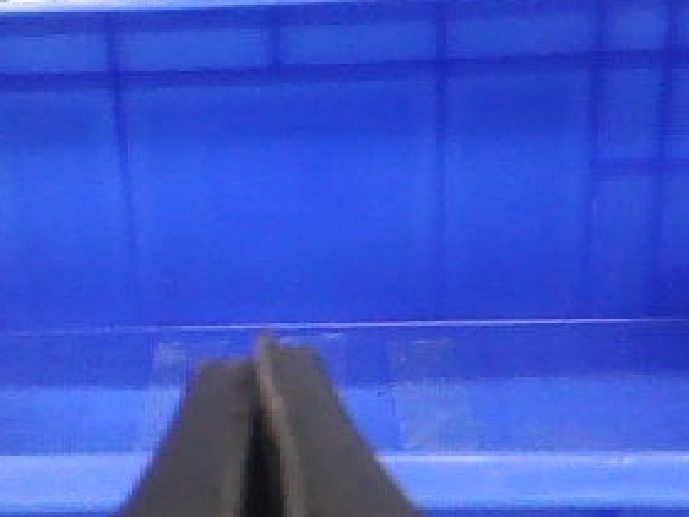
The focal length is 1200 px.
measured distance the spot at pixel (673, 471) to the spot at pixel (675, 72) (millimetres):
321
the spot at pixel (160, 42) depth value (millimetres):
497
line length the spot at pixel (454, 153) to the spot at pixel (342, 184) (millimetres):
51
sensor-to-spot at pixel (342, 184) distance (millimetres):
531
